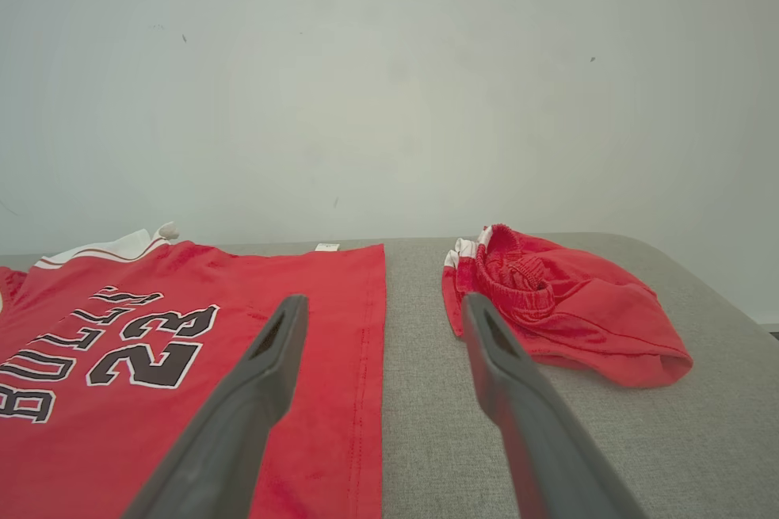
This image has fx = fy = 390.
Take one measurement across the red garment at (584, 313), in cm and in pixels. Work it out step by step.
Real size ≈ 19.9 cm
Endpoints: (444, 268), (683, 345)
Size in the image = √((683 - 444)² + (345 - 268)²) = 251 px
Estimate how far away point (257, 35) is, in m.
0.51
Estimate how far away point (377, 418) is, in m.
0.24
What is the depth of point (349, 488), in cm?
20.1
